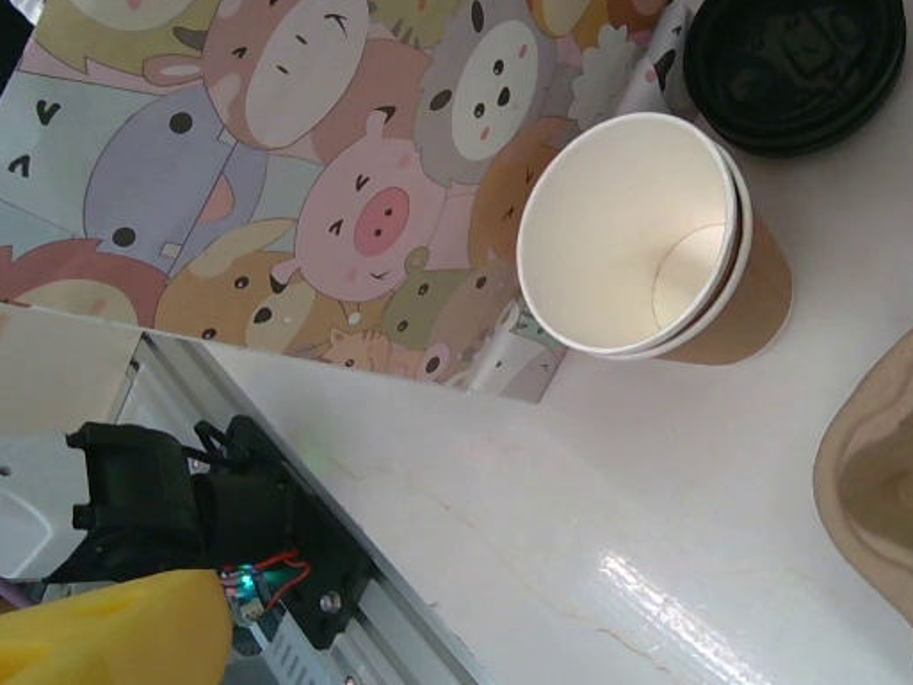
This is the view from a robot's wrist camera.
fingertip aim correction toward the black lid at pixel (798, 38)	10.1 cm to the right, 6.0 cm up
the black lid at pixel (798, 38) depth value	30.9 cm
